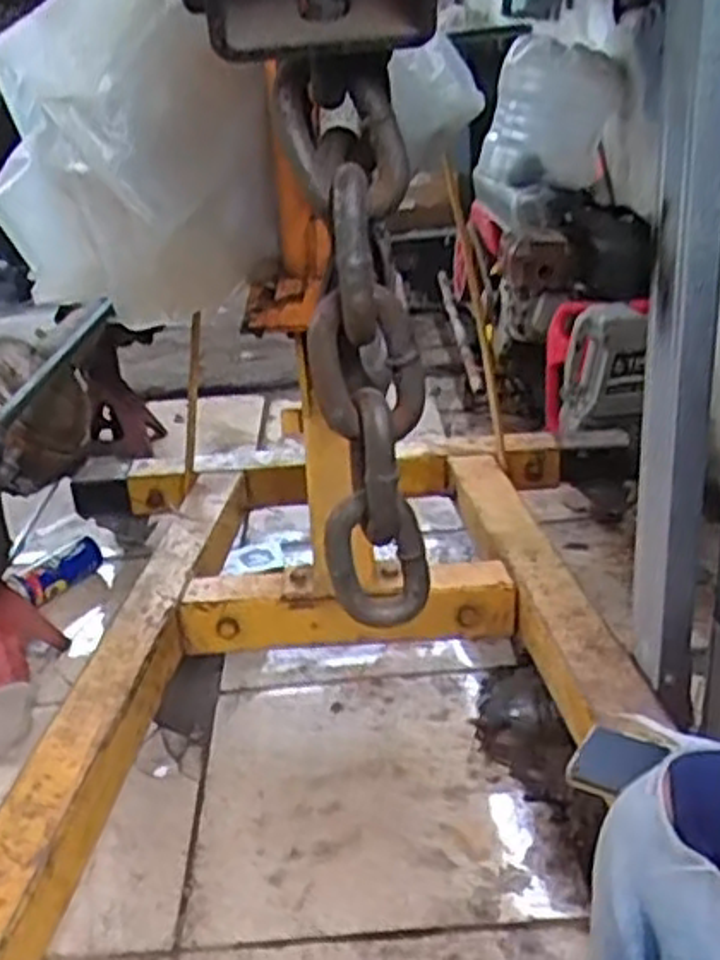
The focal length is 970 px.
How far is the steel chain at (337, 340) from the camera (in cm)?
32.0
